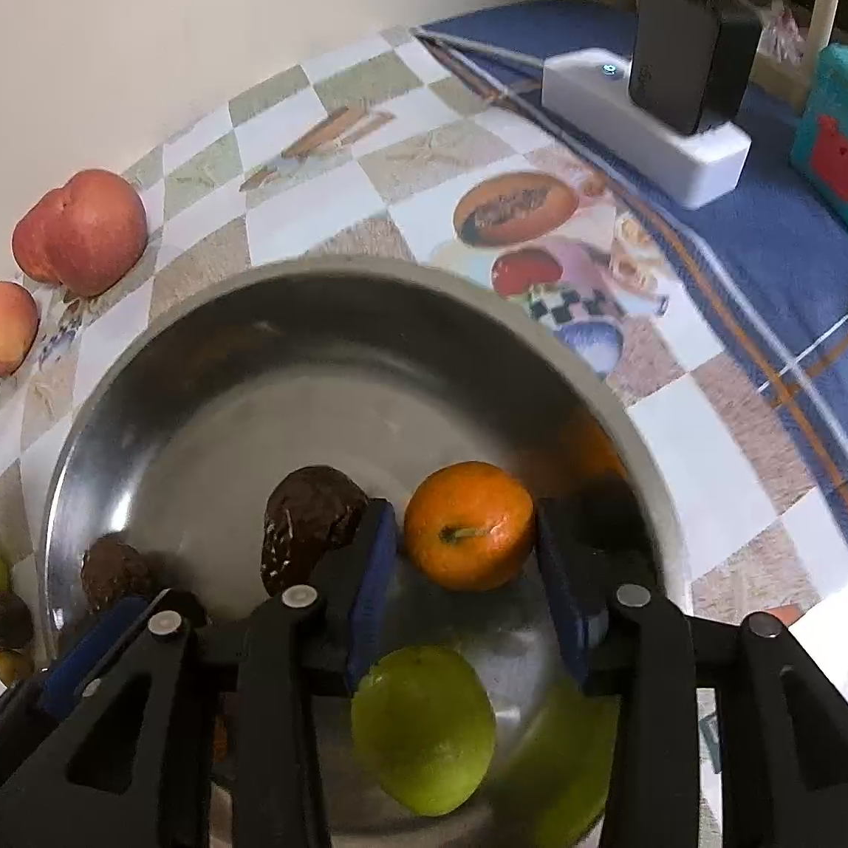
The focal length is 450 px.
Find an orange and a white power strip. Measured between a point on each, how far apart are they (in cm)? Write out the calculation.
Orange: pixel (469, 519), depth ≈ 10.5 cm
White power strip: pixel (583, 86), depth ≈ 18.3 cm
Gap in the image plane ≈ 19.5 cm
Depth gap = 18.3 − 10.5 = 7.8 cm
Distance = √(gap in the image plane² + depth gap²) = √(19.5² + 7.8²) = 21.0 cm
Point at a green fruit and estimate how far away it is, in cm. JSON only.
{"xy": [424, 722], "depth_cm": 8.6}
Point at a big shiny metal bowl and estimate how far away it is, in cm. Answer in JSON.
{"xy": [387, 372], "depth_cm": 15.6}
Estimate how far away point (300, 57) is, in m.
0.28
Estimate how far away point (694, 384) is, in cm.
14.3
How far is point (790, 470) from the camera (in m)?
0.12
